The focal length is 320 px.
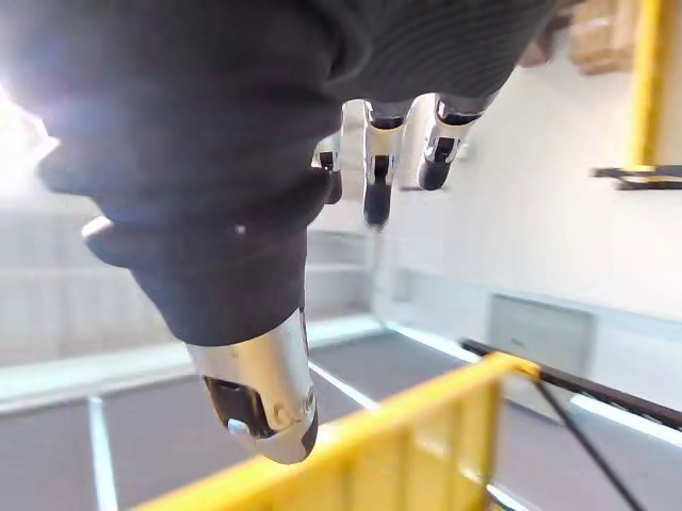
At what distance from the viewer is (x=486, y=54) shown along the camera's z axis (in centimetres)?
6.6

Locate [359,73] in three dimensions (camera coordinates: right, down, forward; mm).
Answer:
(5, -37, 62)

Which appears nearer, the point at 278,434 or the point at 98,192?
the point at 98,192

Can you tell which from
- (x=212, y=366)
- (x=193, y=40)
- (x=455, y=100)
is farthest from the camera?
(x=455, y=100)

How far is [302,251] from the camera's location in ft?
0.210

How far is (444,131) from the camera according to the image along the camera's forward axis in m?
0.145

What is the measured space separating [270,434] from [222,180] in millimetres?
54

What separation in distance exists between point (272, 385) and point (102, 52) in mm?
57

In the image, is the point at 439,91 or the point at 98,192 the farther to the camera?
the point at 439,91

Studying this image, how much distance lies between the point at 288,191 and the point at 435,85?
4.6 cm

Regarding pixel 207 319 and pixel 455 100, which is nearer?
pixel 207 319

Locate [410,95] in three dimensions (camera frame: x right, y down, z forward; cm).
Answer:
(1.7, -3.9, 7.4)

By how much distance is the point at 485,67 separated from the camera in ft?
0.232

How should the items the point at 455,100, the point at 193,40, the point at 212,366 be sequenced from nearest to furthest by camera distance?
1. the point at 193,40
2. the point at 212,366
3. the point at 455,100

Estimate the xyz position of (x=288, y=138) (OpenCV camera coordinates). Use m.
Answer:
(-0.007, -0.019, 0.047)

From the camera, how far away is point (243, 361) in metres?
0.061

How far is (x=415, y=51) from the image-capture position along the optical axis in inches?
2.42

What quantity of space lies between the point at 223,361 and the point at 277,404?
0.016m

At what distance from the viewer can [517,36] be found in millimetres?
64

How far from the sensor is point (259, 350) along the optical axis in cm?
6.1

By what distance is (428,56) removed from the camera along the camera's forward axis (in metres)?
0.063
